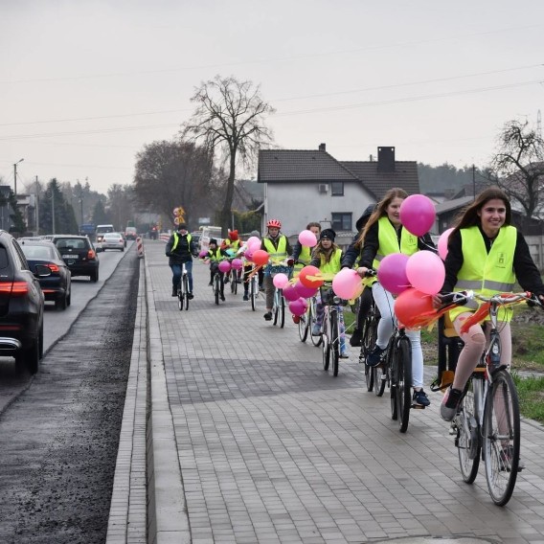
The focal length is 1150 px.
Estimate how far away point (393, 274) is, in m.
8.08
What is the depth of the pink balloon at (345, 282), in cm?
953.1
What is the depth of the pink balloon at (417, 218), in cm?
864.1
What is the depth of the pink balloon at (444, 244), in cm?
820.3
